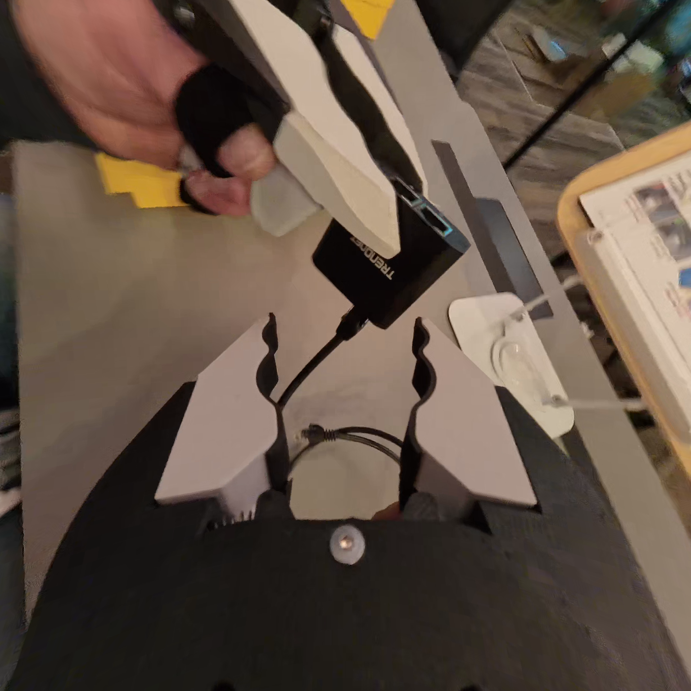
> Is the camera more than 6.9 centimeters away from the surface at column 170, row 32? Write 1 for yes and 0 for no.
1
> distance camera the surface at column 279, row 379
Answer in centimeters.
30.2 centimeters.
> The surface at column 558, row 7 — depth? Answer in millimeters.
3647 millimeters.
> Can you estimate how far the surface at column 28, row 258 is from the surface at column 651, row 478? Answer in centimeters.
85.1 centimeters.
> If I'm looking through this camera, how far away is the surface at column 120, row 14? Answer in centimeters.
10.2 centimeters.
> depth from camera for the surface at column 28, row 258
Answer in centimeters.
25.5 centimeters.
